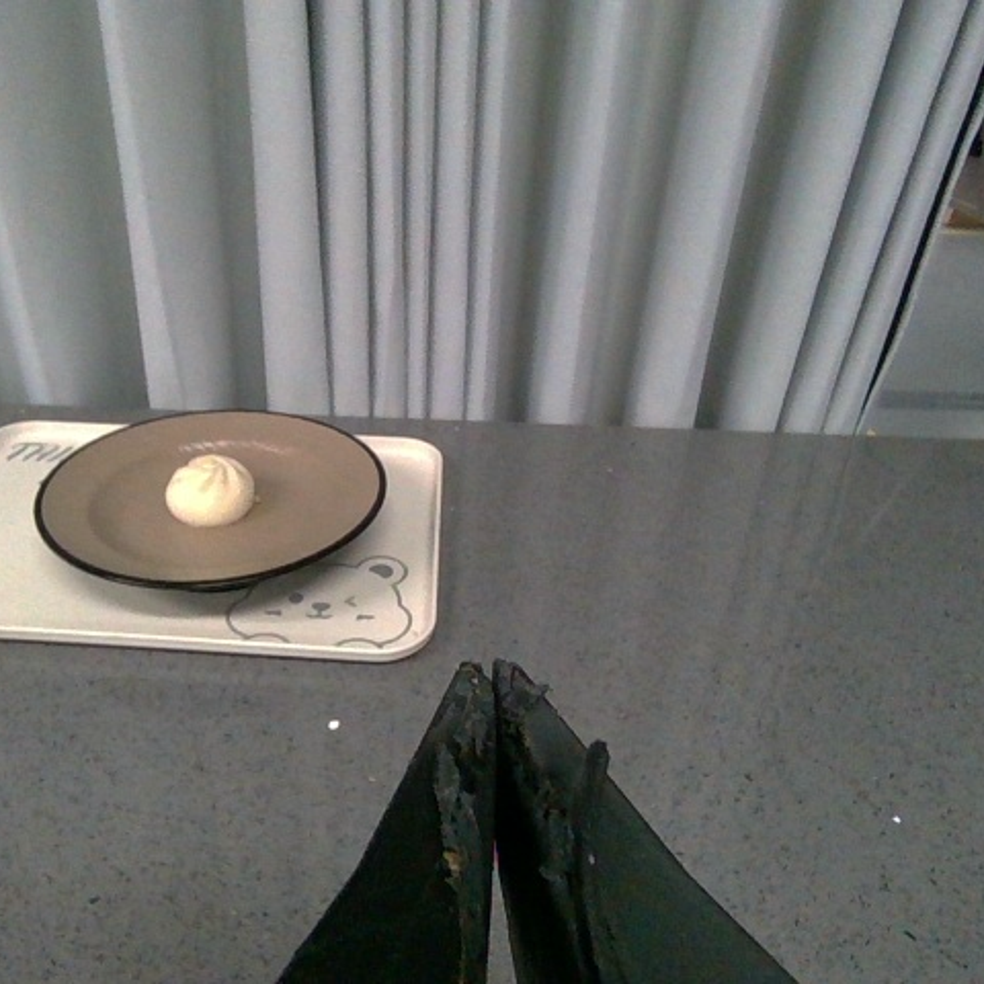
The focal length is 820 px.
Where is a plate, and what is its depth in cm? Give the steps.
Location: (103, 517)
Edge pixels: (35, 500), (382, 500)
Size in the image = 382 − 35 = 347 px
Real size ≈ 22.0 cm
Depth = focal length × real size / size in the image = 820 × 22.0 / 347 = 52.0 cm
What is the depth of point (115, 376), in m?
0.76
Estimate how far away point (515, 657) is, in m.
0.46
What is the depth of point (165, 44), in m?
0.59
